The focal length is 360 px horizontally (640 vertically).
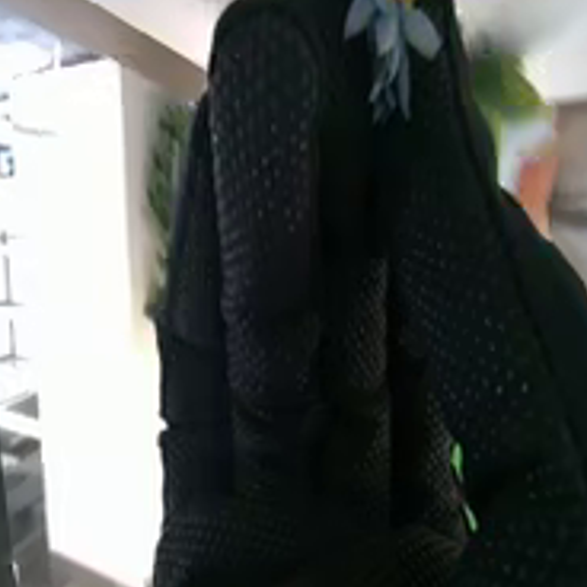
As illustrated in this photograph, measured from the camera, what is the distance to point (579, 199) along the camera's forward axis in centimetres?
48.3

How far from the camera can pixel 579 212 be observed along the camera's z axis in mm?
484

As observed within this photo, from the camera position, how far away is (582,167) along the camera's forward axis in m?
0.478

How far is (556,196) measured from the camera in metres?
0.495
